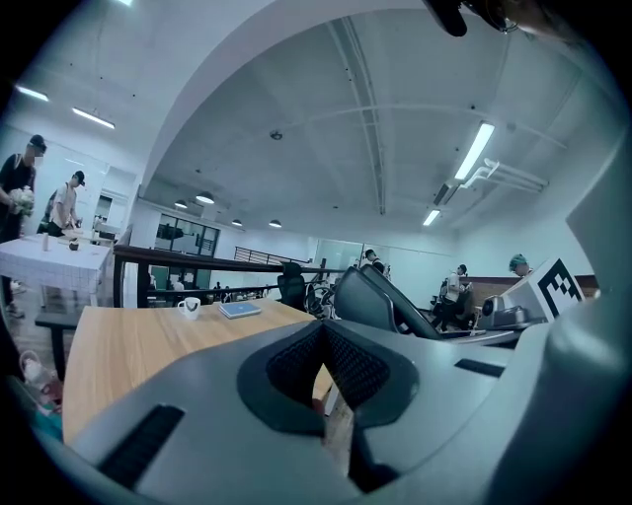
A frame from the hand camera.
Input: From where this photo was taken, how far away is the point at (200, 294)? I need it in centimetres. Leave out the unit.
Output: 83.3
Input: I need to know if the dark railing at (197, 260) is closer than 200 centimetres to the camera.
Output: Yes.
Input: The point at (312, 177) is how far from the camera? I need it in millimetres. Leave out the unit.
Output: 3675
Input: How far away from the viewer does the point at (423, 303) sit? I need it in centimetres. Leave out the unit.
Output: 460.2
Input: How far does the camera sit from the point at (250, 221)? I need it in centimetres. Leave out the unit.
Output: 615.9
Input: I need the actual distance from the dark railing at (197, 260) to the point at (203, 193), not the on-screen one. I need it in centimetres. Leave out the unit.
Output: 341.0
